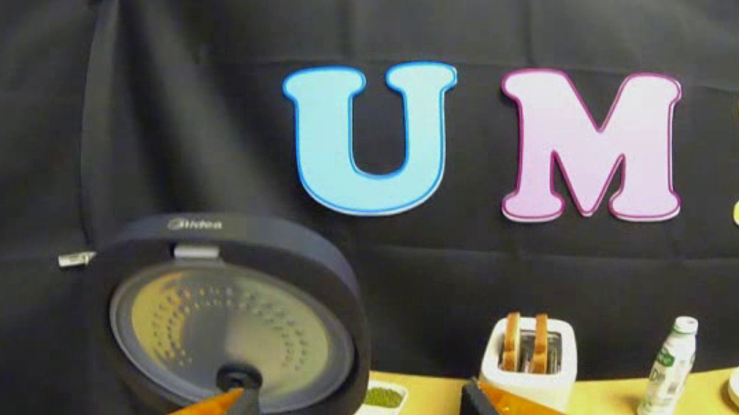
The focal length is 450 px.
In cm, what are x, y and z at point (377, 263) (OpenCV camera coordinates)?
(1.6, 12.1, 82.4)

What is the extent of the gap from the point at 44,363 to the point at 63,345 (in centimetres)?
7.3

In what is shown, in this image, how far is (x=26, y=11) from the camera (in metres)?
0.62

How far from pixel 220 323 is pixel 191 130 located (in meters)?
0.64

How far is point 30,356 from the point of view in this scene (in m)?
0.67

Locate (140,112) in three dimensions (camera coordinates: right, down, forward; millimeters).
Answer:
(-513, -237, 866)

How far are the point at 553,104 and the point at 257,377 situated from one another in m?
0.68

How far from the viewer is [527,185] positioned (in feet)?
2.47

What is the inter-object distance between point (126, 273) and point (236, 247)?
0.10m

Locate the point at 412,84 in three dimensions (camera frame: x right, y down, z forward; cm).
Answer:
(7.9, -25.6, 77.3)

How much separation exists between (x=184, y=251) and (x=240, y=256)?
39mm

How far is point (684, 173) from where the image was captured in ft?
2.19

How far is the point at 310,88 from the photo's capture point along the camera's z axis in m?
0.81

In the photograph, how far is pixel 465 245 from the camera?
0.79 m

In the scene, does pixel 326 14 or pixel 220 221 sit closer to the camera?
pixel 220 221

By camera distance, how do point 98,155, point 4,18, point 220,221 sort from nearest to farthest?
point 220,221 → point 4,18 → point 98,155

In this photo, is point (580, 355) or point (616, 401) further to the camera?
point (580, 355)

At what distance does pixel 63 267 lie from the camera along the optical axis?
79.5 centimetres

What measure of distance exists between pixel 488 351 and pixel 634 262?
1.260 feet

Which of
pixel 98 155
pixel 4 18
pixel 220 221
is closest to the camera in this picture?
pixel 220 221

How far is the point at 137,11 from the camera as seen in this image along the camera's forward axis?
0.83 metres

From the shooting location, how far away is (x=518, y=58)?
723 mm

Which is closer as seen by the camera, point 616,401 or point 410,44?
point 616,401
